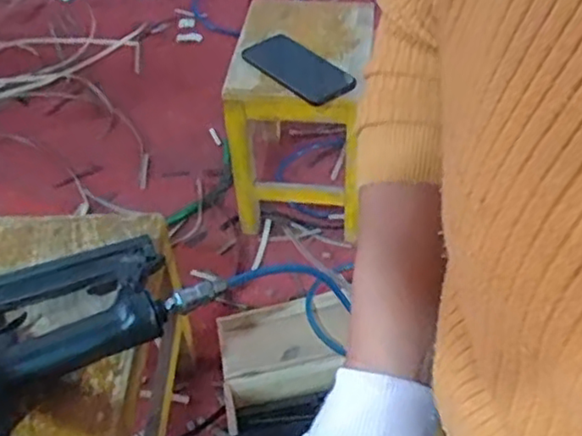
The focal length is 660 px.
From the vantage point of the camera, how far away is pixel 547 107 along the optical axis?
0.559 ft

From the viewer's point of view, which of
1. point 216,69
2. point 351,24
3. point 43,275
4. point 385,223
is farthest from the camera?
point 216,69

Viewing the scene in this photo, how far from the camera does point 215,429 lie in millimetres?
823

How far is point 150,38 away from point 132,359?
105.8cm

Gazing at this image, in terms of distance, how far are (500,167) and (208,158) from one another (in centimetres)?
107.6

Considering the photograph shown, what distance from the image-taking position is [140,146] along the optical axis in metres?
1.222

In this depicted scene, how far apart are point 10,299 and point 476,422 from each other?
48.0 cm

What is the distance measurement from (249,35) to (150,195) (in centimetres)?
34.7

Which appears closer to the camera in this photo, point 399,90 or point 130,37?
point 399,90

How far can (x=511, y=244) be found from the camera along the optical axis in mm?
180

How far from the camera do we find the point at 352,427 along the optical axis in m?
0.316

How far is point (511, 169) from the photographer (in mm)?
179

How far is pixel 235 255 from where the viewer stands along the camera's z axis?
3.411 ft

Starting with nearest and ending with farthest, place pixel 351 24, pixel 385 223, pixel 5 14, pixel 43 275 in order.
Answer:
pixel 385 223
pixel 43 275
pixel 351 24
pixel 5 14

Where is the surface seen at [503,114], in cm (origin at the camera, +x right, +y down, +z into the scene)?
(6.1, -3.0, 18.4)

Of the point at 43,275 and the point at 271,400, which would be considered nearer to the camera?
the point at 43,275

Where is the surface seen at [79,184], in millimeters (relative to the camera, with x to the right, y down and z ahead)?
(-353, -55, 1146)

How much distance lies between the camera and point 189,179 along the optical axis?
1.188 meters

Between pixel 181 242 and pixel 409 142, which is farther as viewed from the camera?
pixel 181 242

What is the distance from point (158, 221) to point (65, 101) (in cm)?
70.8

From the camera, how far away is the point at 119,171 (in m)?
1.182

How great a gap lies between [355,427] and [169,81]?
116.1cm

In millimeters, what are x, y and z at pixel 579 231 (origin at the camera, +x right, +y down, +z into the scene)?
(74, 3, 163)
